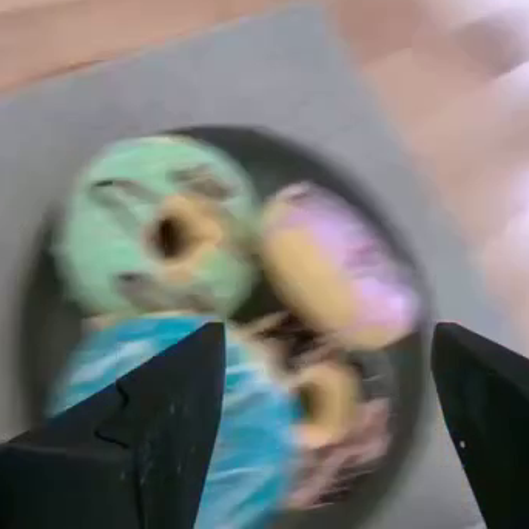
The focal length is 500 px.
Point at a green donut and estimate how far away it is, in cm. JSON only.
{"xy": [159, 221], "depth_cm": 19.2}
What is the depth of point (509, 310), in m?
0.31
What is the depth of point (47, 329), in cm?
19.2
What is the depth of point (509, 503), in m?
0.07
